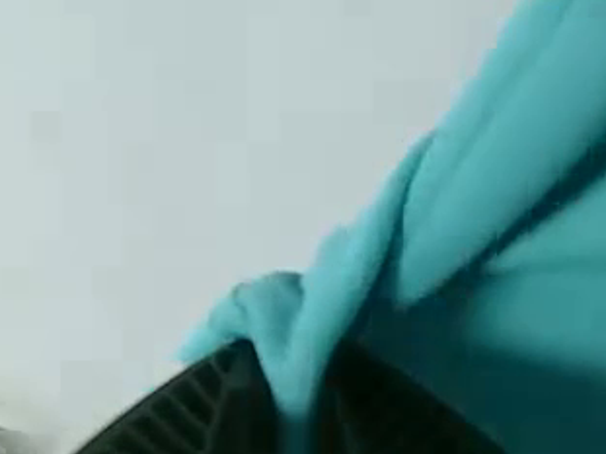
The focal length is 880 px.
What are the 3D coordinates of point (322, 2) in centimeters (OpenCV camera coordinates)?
(0.8, -9.3, 36.3)

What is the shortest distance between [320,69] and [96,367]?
0.193 meters

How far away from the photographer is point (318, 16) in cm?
36.6

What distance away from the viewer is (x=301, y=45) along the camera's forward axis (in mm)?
371

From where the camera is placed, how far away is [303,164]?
400 mm

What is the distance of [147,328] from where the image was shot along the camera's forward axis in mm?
442

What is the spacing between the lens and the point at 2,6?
0.358 metres

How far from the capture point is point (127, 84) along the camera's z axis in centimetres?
37.6

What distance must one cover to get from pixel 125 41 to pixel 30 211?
0.094 metres

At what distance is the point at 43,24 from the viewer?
36.2cm

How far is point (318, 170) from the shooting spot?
403 mm

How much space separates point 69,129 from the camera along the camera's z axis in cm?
38.5

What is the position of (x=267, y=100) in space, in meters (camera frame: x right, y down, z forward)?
(-0.015, -0.055, 0.382)

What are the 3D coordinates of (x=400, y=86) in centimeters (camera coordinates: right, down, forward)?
(4.3, -6.1, 38.5)

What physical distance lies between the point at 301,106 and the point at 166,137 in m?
0.061

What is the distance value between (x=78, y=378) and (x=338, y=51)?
0.706ft

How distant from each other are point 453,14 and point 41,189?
0.196 meters
